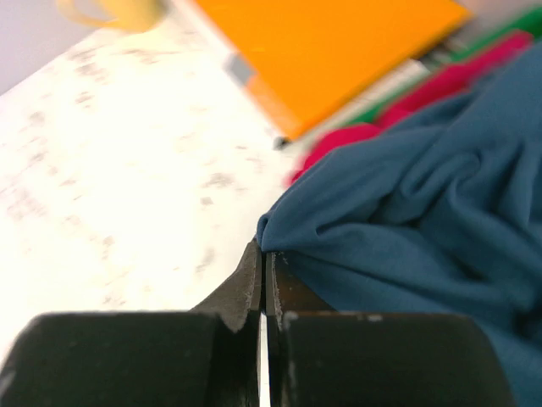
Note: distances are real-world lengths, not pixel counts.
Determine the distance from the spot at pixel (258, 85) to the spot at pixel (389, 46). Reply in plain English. The distance is about 14.5 cm.
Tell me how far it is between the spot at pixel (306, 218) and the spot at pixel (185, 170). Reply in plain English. Approximately 27.3 cm.
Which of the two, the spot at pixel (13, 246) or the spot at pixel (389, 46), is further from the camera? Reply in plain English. The spot at pixel (13, 246), it's more distant.
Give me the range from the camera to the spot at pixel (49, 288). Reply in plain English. It's roughly 39.3 cm from the lens.
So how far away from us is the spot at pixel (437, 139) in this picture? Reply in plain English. Roughly 16.8 cm.
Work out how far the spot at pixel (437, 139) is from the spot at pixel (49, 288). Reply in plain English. Estimated: 43.7 cm.
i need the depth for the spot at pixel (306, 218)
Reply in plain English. 14.8 cm or so.
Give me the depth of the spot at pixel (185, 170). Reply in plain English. Roughly 39.1 cm.
